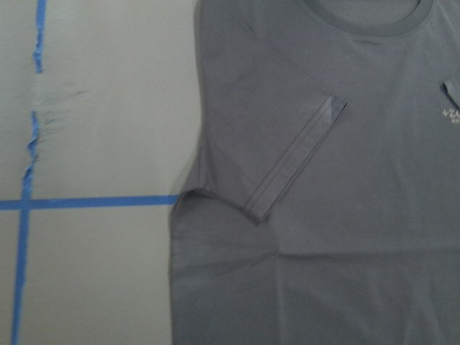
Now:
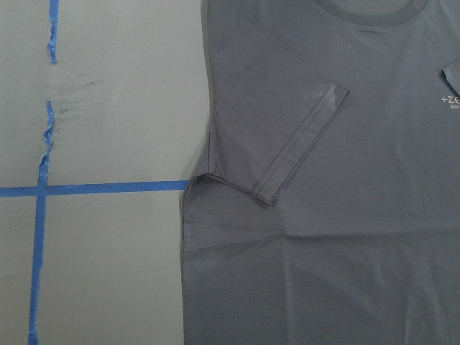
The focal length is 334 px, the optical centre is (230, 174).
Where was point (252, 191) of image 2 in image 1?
[245, 207]
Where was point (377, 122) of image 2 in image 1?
[375, 136]
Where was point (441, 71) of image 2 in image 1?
[442, 83]
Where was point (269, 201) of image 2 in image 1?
[262, 217]
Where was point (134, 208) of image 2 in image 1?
[121, 224]
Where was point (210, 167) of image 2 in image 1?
[200, 182]
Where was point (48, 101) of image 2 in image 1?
[33, 112]
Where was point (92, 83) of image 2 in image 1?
[80, 92]
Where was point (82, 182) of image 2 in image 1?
[67, 197]
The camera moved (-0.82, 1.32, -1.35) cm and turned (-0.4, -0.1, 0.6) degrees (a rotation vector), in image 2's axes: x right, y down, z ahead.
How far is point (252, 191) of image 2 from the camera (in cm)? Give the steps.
Same point in image 1: (245, 207)
Lens distortion: small
Without the rotation = (245, 207) rotated by (0.4, 0.1, -0.6) degrees = (246, 204)
Disparity in y = 204 - 191 = 13 px
Pixels from centre = 204 - 174 = 30 px
Depth = (focal length * move down - pixels from centre * move ahead) / disparity = (334 * 1.32 - 30 * (-1.35)) / 13 = (440.88 - (-40.5)) / 13 = 481.38 / 13 = 37.0 cm
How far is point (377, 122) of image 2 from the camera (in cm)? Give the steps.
Same point in image 1: (375, 136)
Lens distortion: small
Without the rotation = (375, 136) rotated by (0.4, 0.1, -0.6) degrees = (375, 132)
Disparity in y = 132 - 122 = 10 px
Pixels from centre = 132 - 174 = -42 px
Depth = (focal length * move down - pixels from centre * move ahead) / disparity = (334 * 1.32 - (-42) * (-1.35)) / 10 = (440.88 - 56.7) / 10 = 384.18 / 10 = 38.4 cm
